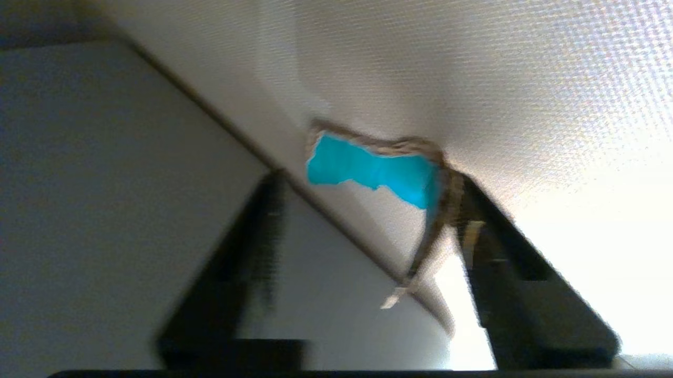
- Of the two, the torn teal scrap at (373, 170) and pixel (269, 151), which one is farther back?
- Pixel (269, 151).
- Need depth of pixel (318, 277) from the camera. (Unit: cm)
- 17.3 cm.
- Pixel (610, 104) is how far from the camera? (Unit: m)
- 0.097 m.
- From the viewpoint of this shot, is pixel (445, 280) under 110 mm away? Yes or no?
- No.
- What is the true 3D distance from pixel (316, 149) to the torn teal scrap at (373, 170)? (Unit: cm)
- 3.3 cm.
